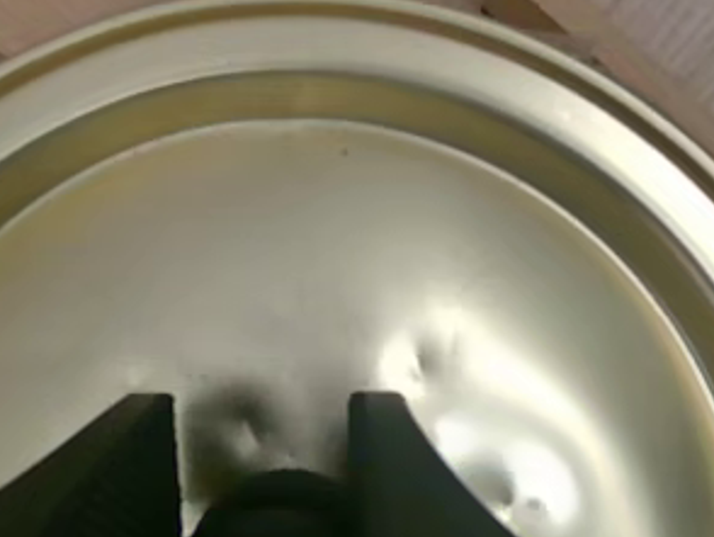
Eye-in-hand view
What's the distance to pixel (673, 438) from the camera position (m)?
0.135 metres
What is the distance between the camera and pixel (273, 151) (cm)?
14.3 centimetres
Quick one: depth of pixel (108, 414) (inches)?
4.8 inches
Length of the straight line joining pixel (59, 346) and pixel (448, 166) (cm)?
6.4 centimetres
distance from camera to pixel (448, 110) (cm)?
13.9 centimetres
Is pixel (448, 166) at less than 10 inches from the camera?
yes
